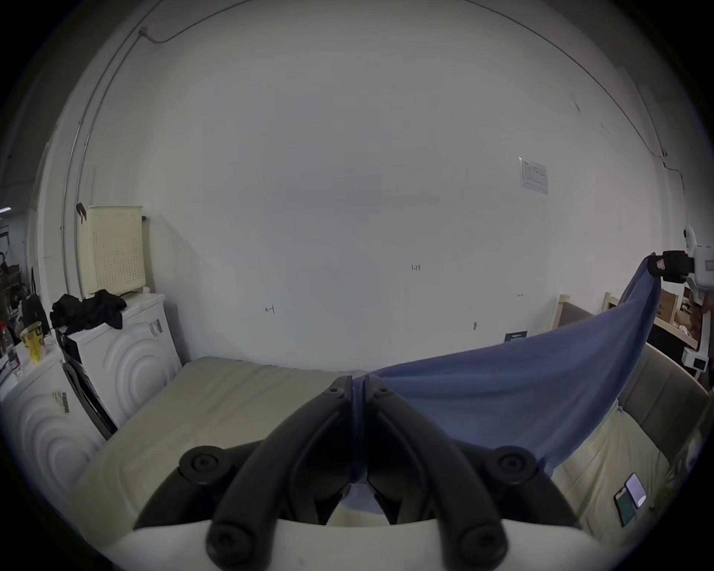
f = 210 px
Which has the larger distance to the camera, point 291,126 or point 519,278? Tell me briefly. I'd go with point 519,278.
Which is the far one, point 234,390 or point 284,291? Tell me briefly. Point 284,291.
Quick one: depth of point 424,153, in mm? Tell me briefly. Approximately 745 mm.
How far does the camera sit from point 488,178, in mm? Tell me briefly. 761 mm.
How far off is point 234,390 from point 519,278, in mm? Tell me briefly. Estimated: 1403 mm.
